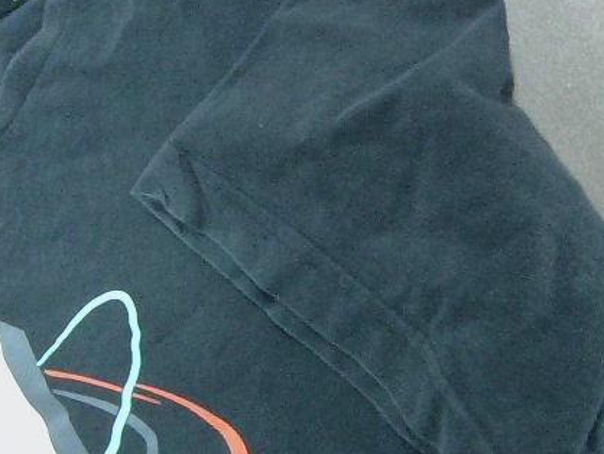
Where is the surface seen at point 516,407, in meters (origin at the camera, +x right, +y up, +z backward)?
(0.056, -0.047, -0.171)

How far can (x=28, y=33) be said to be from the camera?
0.33 m

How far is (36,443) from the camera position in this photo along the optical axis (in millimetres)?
276

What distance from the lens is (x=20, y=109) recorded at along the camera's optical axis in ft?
1.04

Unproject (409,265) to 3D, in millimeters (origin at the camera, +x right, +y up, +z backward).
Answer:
(33, -12, -205)

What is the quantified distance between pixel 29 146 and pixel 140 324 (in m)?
0.11

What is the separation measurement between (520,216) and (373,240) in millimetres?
49

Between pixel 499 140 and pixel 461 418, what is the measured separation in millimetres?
79

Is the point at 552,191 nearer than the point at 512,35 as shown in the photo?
Yes

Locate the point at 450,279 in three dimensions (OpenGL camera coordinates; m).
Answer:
(0.043, -0.015, -0.194)

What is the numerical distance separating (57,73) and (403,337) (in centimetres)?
20.8

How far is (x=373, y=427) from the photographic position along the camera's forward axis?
0.714 feet

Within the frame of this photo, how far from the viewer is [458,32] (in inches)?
8.57

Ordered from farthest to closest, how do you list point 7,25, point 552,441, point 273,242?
1. point 7,25
2. point 273,242
3. point 552,441

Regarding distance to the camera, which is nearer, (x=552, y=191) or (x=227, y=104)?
(x=552, y=191)

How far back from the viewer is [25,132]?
313mm

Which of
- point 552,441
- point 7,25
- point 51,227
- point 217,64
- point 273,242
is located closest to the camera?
point 552,441

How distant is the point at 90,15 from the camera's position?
1.022 feet

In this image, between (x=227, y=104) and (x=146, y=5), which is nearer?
(x=227, y=104)

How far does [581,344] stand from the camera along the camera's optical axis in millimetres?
166

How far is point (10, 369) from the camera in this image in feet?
0.95

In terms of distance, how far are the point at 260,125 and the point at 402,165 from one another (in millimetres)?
58
